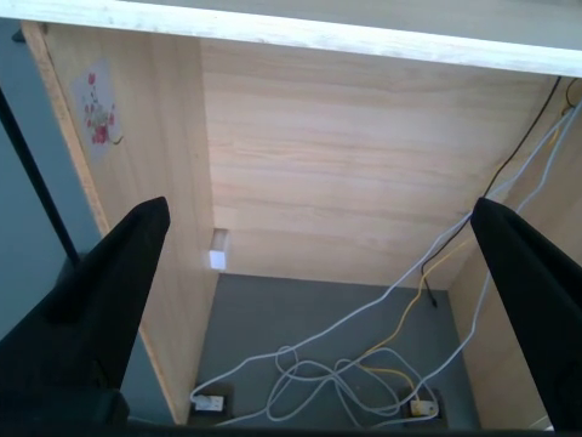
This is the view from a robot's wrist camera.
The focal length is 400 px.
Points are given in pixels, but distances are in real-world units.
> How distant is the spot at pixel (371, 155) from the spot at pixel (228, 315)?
64.2cm
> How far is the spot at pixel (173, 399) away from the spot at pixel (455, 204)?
84.1cm
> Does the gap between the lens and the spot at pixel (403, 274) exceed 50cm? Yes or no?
Yes
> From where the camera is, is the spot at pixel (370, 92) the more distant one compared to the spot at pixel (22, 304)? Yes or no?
No
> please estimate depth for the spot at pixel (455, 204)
108.4cm
